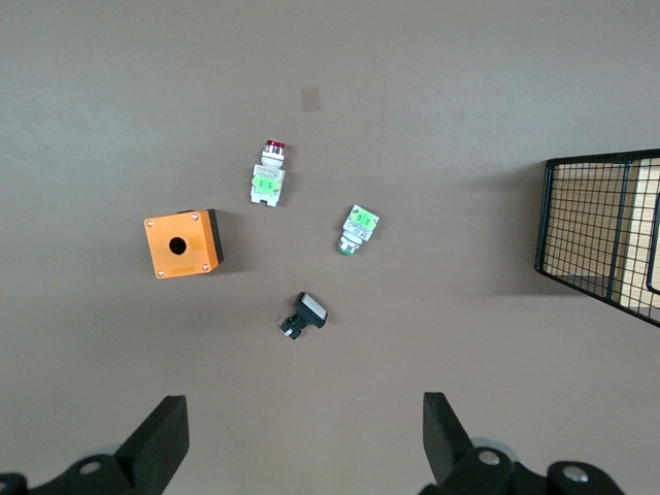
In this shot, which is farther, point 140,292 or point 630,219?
point 140,292

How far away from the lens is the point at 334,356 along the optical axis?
0.59 m

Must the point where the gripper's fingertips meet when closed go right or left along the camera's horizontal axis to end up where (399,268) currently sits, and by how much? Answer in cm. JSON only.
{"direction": "right", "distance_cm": 10.4}

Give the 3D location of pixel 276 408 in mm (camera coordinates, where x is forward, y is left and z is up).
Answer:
(607, 86, -239)

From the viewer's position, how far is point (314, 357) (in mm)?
591

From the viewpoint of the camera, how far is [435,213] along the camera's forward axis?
1.815ft

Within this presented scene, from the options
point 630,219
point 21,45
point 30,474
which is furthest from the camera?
point 30,474

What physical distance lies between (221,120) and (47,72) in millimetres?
231

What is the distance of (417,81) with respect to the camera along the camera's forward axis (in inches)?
20.51

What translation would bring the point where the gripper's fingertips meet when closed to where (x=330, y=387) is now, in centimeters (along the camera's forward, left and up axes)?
(43.6, -0.6, -14.1)

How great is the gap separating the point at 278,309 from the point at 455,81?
15.45 inches

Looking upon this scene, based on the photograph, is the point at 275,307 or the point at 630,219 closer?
the point at 630,219

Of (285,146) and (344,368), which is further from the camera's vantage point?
(344,368)

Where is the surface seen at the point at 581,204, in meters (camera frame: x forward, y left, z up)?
(0.487, -0.305, 0.058)

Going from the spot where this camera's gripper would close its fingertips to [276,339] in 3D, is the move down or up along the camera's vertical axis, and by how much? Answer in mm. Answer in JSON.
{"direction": "down", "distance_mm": 66}

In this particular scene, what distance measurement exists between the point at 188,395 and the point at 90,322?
179 mm

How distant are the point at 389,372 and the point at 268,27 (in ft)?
1.66

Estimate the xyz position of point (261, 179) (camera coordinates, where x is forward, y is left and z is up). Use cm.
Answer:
(51.7, 9.3, 9.3)

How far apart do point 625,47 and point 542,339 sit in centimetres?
40.7

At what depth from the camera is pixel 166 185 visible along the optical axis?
1.783 feet

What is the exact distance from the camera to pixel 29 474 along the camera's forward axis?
0.62m

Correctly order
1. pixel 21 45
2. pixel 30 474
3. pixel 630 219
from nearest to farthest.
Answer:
1. pixel 630 219
2. pixel 21 45
3. pixel 30 474

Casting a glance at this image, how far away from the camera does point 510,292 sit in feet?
1.88

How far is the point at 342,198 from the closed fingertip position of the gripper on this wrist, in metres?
0.41

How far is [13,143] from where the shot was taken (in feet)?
1.75

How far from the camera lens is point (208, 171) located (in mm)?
541

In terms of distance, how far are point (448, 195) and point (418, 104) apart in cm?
12.7
